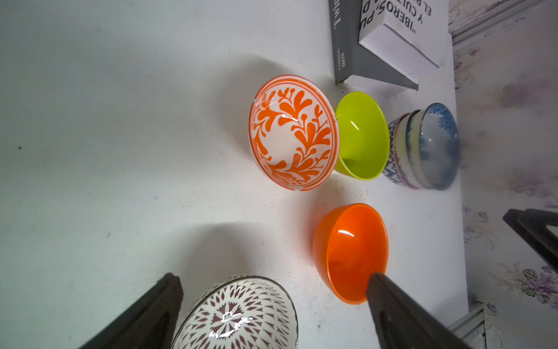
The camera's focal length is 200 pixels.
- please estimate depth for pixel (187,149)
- It's about 20.4 cm away.
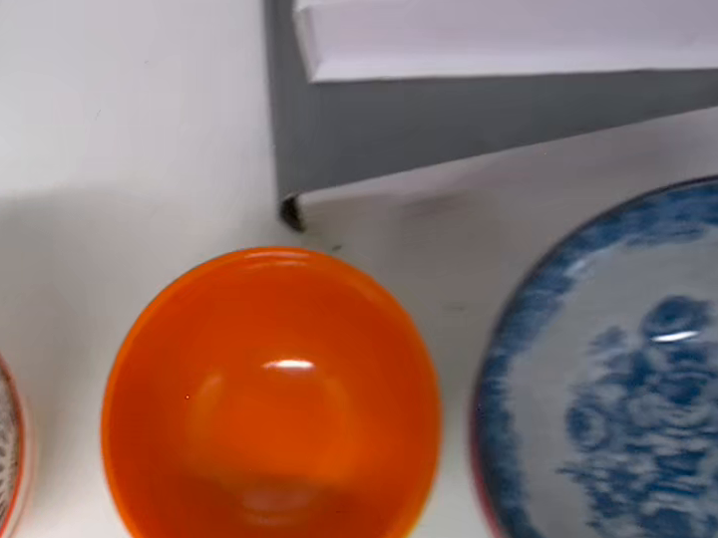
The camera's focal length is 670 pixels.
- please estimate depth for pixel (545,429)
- It's about 22.3 cm away.
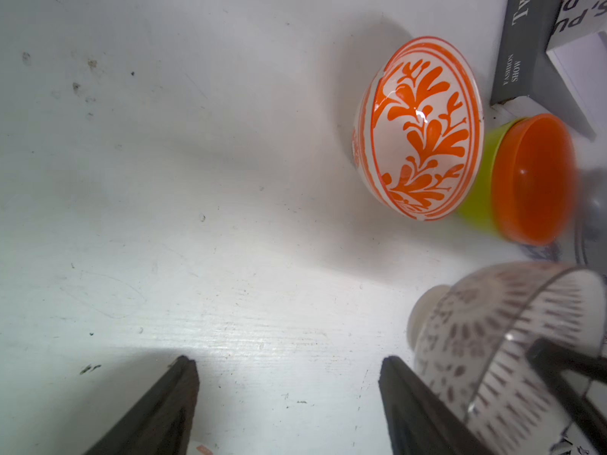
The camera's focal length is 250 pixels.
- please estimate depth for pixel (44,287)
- It's about 13.3 cm away.
